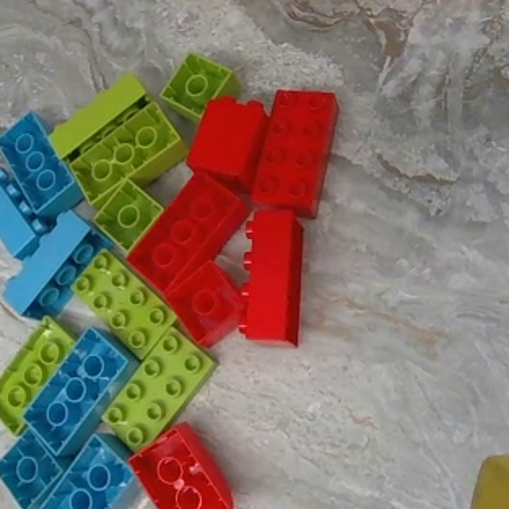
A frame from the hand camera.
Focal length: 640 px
Operator: Swinging the camera left or right: which one points it more at the lime brick at column 111, row 288?
Robot: Left.
Operator: With the least rotation, the arm should get the lime green lego at column 176, row 369 off the edge of the image. Should the camera yaw right or left?
Robot: Right.
Operator: With pixel x growing to the right, is the x of the blue brick at column 91, row 495 minus the x of the lime green lego at column 176, row 369 negative or positive?
Robot: Negative.
Operator: Assuming x increases rightward, does the blue brick at column 91, row 495 have a smaller x-coordinate than the image's centre pixel?
Robot: Yes.
